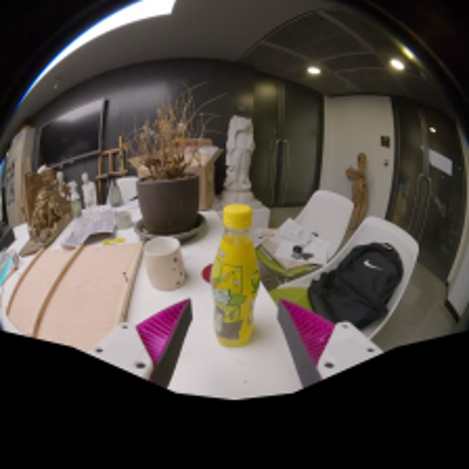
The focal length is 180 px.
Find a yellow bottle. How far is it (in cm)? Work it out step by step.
Pixel: (235, 279)
Edge pixels: (212, 275), (258, 275)
Apparent size = 258 − 212 = 46 px
True size ≈ 5.5 cm
Depth = focal length × true size / apparent size = 180 × 5.5 / 46 = 21.5 cm
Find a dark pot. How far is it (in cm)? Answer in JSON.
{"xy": [168, 208], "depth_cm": 53.6}
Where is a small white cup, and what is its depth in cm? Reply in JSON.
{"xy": [164, 258], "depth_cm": 34.9}
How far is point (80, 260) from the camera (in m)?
0.43
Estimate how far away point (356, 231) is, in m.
0.78
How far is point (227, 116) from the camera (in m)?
2.42
